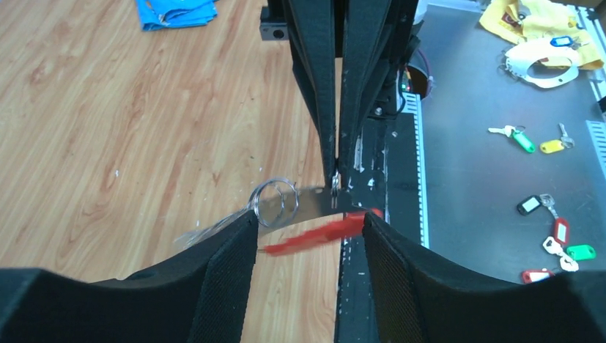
Q1. What's the camera depth reading for point (x=390, y=50)?
A1. 164 mm.

Q2. What's the camera depth reading for point (x=560, y=79)?
A2. 644 mm.

Q3. What's the camera depth reading for point (x=138, y=84)?
A3. 564 mm.

Q4. What's the camera depth reading for point (x=600, y=190)?
A4. 536 mm.

Q5. What's the camera depth reading for point (x=203, y=113)?
A5. 547 mm.

Q6. What's the camera depth reading for point (x=573, y=53)?
A6. 664 mm.

Q7. How far away from the viewer does point (x=8, y=57) sit?
A7. 569 mm.

